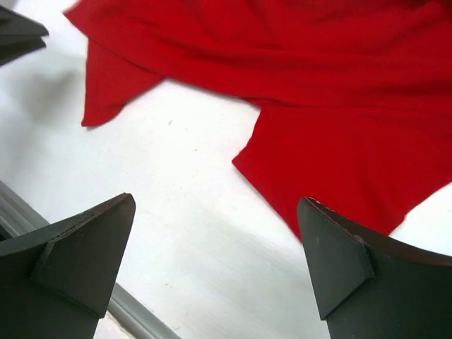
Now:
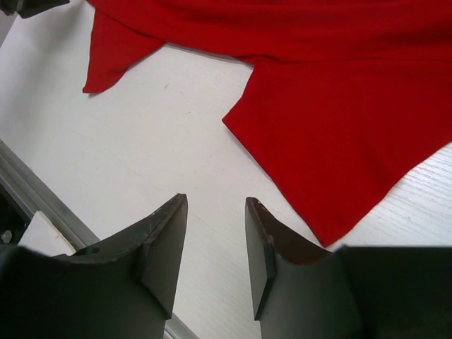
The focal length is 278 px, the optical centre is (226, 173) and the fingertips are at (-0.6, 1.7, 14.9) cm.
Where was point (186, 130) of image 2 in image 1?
[194, 168]
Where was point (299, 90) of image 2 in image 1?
[305, 133]
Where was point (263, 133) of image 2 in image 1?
[272, 173]
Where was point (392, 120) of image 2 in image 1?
[391, 164]
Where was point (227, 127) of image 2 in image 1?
[237, 168]
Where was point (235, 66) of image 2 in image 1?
[240, 106]
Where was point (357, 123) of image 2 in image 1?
[359, 166]
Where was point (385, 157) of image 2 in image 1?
[387, 199]
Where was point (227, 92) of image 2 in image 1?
[234, 131]
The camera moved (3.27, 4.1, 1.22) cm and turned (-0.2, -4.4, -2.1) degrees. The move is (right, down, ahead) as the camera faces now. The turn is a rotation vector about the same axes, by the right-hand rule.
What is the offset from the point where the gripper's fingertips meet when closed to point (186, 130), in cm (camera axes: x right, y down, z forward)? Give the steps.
Same point in image 1: (194, 168)
Lens distortion: small
With the camera's turn undone = (194, 168) rotated by (0.2, 4.4, 2.1) degrees = (216, 166)
Parallax in y = 166 - 130 = 36 px
Pixels from centre = 166 - 173 = -7 px
Depth = (focal length · move down - pixels from centre · move ahead) / parallax = (278 · 4.1 - (-7) · 1.22) / 36 = (1139.8 - (-8.54)) / 36 = 1148.34 / 36 = 31.9 cm
Right of the camera = (x - centre x) · depth / focal length = (186 - 226) · 31.9 / 278 = -4.6 cm
Down from the camera = (y - centre y) · depth / focal length = (130 - 173) · 31.9 / 278 = -4.9 cm
Offset = (right, down, depth) - fingertips = (-4.6, -4.9, 31.9) - (-0.6, 1.7, 14.9) = (-4.0, -6.6, 17.0) cm
If I closed now, would that point be between the fingertips? no
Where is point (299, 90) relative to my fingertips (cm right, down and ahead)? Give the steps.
Same point in image 1: (305, 133)
Lens distortion: small
With the camera's turn undone = (305, 133) rotated by (0.2, 4.4, 2.1) degrees = (330, 134)
Parallax in y = 134 - 90 = 44 px
Pixels from centre = 134 - 173 = -39 px
Depth = (focal length · move down - pixels from centre · move ahead) / parallax = (278 · 4.1 - (-39) · 1.22) / 44 = (1139.8 - (-47.58)) / 44 = 1187.38 / 44 = 27.0 cm
Right of the camera = (x - centre x) · depth / focal length = (299 - 226) · 27.0 / 278 = 7.1 cm
Down from the camera = (y - centre y) · depth / focal length = (90 - 173) · 27.0 / 278 = -8.1 cm
Offset = (right, down, depth) - fingertips = (7.1, -8.1, 27.0) - (-0.6, 1.7, 14.9) = (7.7, -9.8, 12.1) cm
If I closed now, would that point be between the fingertips? no
